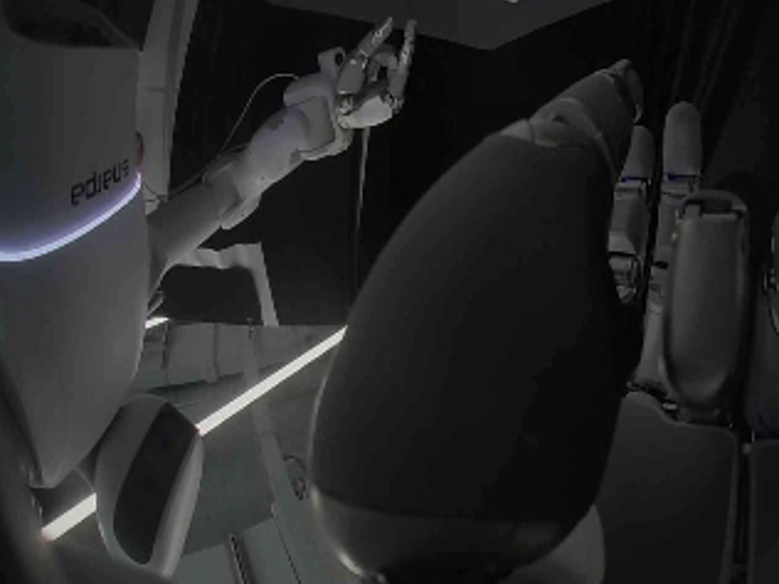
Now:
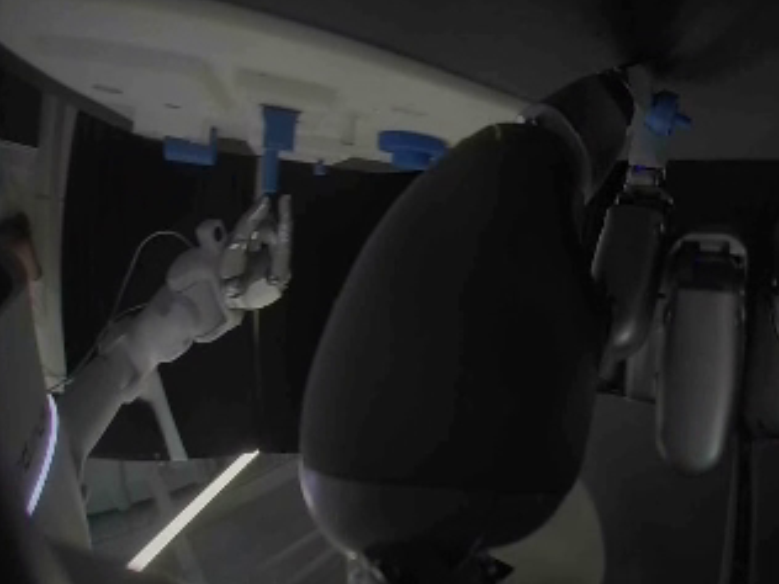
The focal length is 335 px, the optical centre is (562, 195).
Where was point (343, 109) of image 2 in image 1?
out of view
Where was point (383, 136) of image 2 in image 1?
out of view
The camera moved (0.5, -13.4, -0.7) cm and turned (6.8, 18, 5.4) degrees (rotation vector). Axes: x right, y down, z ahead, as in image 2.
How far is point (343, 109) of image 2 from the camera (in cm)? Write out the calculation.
Match in image 1: out of view, so can't triangulate
Depth by eye ~ 17.9 cm
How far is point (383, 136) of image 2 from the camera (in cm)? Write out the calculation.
Match in image 1: out of view, so can't triangulate
Depth by eye ~ 24.2 cm
